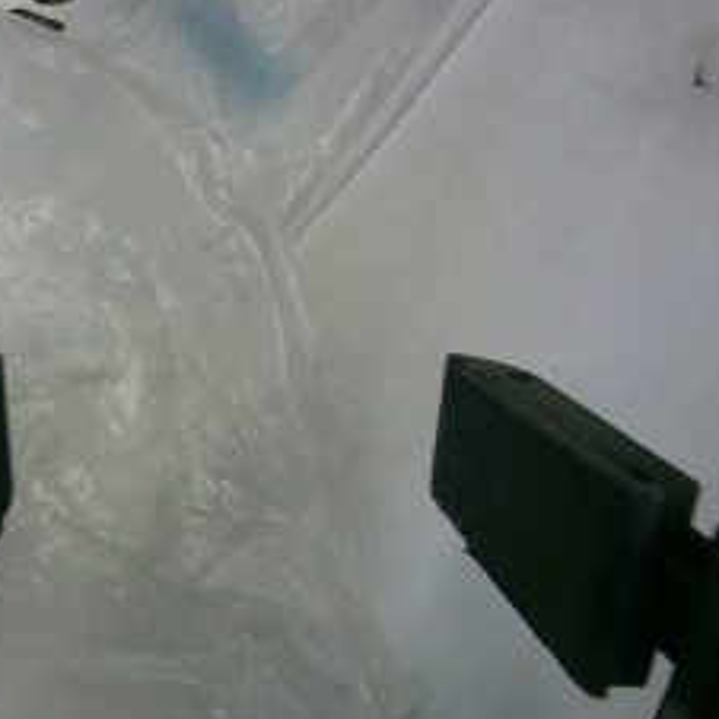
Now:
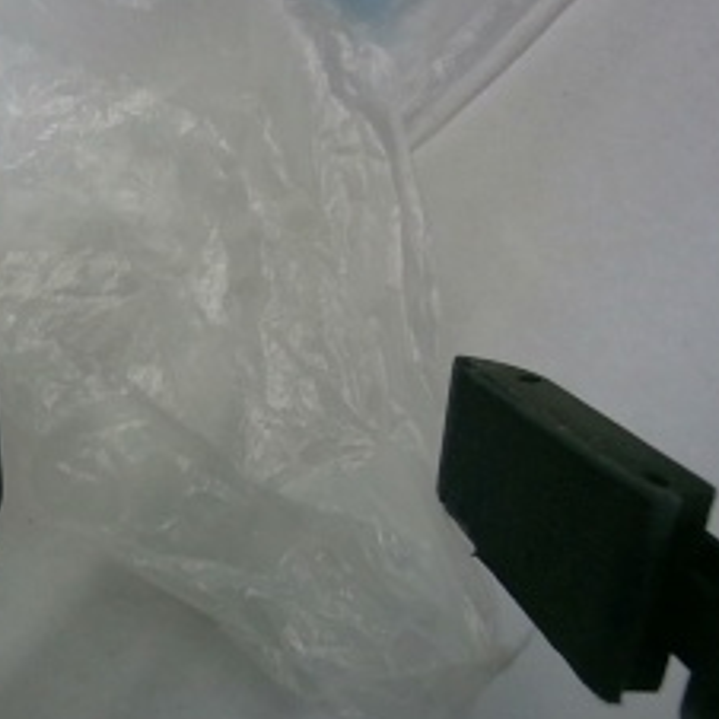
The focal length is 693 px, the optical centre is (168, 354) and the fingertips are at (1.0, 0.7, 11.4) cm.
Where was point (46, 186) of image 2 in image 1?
out of view
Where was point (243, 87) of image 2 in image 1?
[137, 191]
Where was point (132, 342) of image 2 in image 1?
[64, 446]
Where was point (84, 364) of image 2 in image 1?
[20, 476]
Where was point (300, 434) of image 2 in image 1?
[225, 516]
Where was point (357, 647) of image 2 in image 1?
out of view
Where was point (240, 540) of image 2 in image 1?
[170, 630]
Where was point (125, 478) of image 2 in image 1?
[58, 591]
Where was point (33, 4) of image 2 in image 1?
out of view
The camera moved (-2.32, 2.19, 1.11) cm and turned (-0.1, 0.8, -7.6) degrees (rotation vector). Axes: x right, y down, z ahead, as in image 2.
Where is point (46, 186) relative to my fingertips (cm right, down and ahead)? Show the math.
Match in image 1: out of view, so can't triangulate
Depth ≈ 17.5 cm
Right of the camera = (x − centre x) × depth / focal length = (46 − 168) × 17.5 / 693 = -3.1 cm
Down from the camera = (y − centre y) × depth / focal length = (186 − 354) × 17.5 / 693 = -4.2 cm
Offset = (right, down, depth) − fingertips = (-3.1, -4.2, 17.5) − (1.0, 0.7, 11.4) = (-4.1, -4.9, 6.1) cm
Between the fingers? no
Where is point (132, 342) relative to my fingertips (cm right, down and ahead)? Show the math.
Match in image 1: (64, 446)
Lens distortion: small
With the camera's turn undone = (64, 446) rotated by (0.1, -0.8, 7.6) degrees = (43, 430)
Shift in x = 43 − 132 = -89 px
Pixels from centre = 43 − 168 = -125 px
Depth = (focal length × move right − pixels from centre × move ahead) / shift = (693 × (-2.32) − (-125) × 1.11) / (-89) = (-1607.76 − (-138.75)) / (-89) = -1469.01 / (-89) = 16.5 cm
Right of the camera = (x − centre x) × depth / focal length = (132 − 168) × 16.5 / 693 = -0.9 cm
Down from the camera = (y − centre y) × depth / focal length = (342 − 354) × 16.5 / 693 = -0.3 cm
Offset = (right, down, depth) − fingertips = (-0.9, -0.3, 16.5) − (1.0, 0.7, 11.4) = (-1.9, -1.0, 5.1) cm
Between the fingers? no
